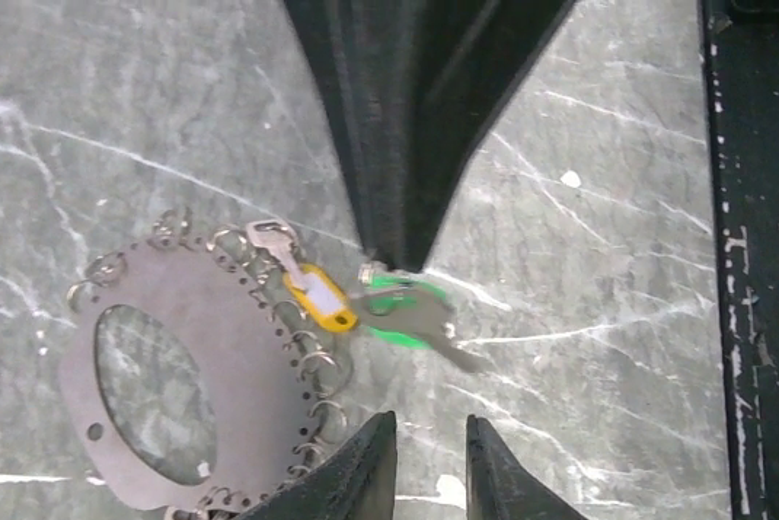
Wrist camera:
fingertip-to-yellow tag lateral offset: Left by 2.4 inches.
the yellow tag forward separation from the gripper tips along the gripper's pointing direction: 5.6 inches.
